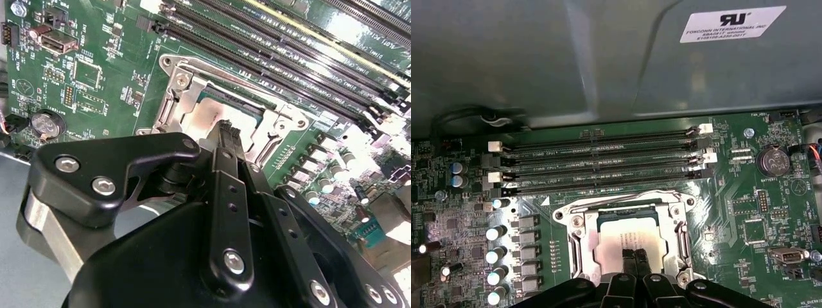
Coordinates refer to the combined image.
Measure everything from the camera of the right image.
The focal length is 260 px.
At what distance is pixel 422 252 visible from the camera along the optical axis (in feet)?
0.53

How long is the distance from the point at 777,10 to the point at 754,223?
15.0 centimetres

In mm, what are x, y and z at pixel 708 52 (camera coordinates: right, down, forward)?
(38, -43, 104)

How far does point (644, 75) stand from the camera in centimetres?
12.1

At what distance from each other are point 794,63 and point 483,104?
163 mm

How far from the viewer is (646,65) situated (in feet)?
0.36

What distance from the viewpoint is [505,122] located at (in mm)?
169

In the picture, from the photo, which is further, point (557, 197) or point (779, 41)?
point (557, 197)

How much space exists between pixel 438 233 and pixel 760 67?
222 mm

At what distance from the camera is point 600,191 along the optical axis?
18.2cm

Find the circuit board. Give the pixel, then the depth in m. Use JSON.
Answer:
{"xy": [771, 217], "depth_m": 0.185}

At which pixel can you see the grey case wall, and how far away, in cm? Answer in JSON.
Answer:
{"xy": [572, 57], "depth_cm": 10.3}

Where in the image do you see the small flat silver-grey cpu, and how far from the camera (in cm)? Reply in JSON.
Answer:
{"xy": [627, 235], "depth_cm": 17.2}

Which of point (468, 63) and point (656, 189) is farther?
point (656, 189)

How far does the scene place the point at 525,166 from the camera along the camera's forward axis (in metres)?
0.18

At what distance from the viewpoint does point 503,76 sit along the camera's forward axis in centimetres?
11.4

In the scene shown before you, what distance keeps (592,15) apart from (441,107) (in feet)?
0.36

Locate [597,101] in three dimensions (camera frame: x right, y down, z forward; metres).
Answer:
(-0.011, -0.034, 0.151)

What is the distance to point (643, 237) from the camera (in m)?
0.17

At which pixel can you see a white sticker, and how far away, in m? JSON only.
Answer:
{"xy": [731, 23], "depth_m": 0.085}

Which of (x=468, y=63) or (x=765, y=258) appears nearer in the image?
(x=468, y=63)
